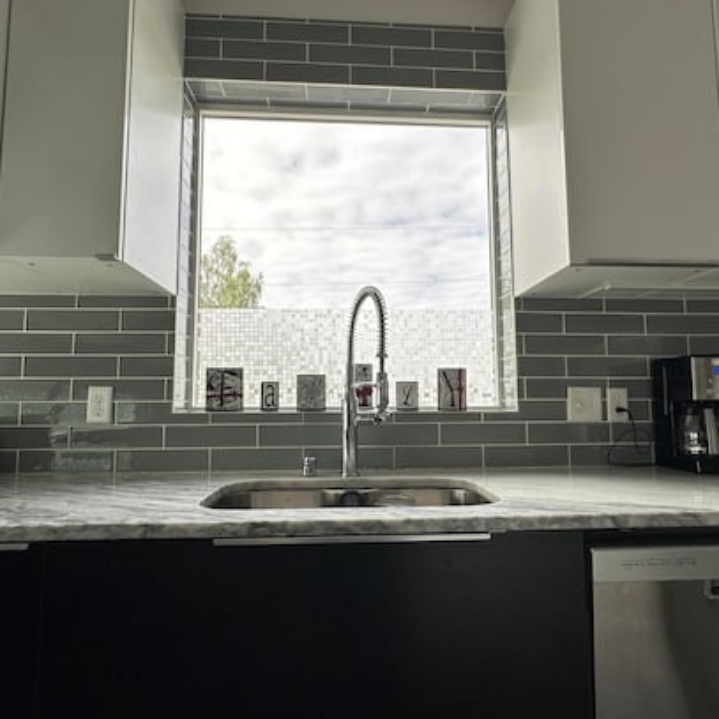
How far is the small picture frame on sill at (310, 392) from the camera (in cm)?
164.3
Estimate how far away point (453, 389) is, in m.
1.68
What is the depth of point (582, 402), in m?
1.68
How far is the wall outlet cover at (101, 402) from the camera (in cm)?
156.6
